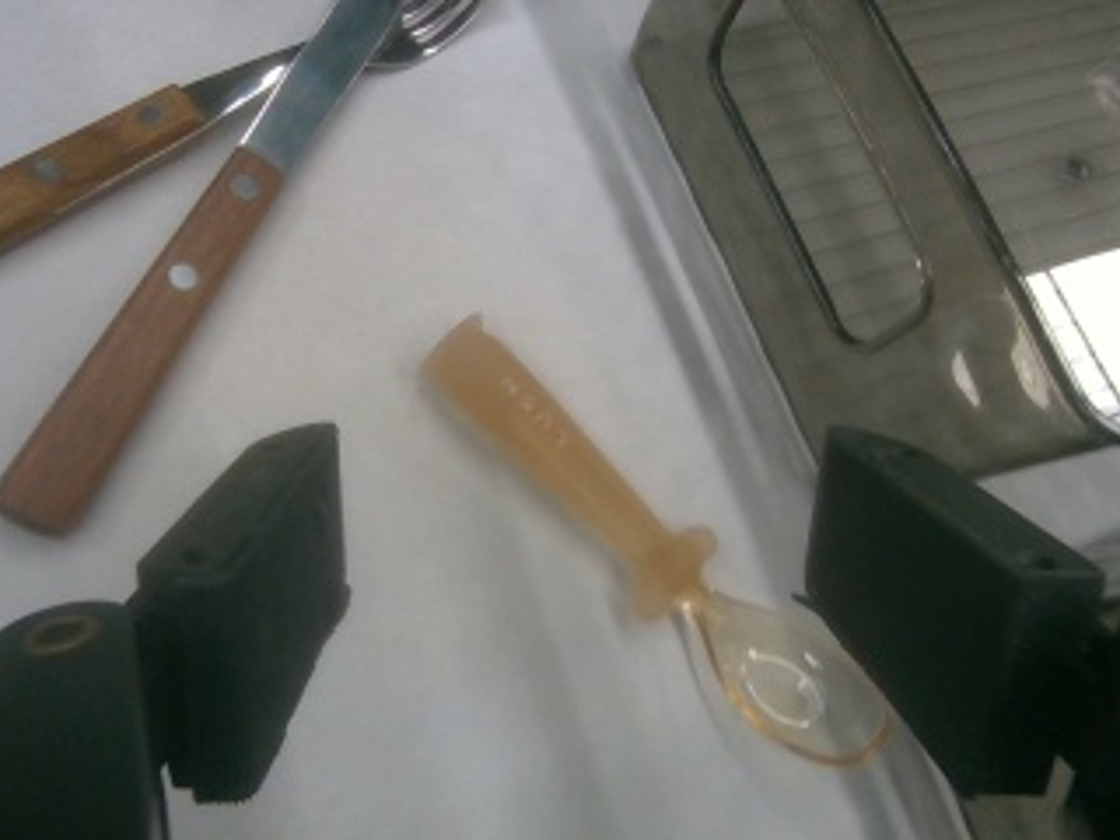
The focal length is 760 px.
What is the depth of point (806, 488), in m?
0.194
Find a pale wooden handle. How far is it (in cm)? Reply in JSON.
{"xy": [47, 488], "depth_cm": 15.4}
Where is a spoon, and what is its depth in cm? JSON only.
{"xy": [803, 694], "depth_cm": 17.8}
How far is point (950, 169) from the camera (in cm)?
13.1
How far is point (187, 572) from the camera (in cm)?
6.7
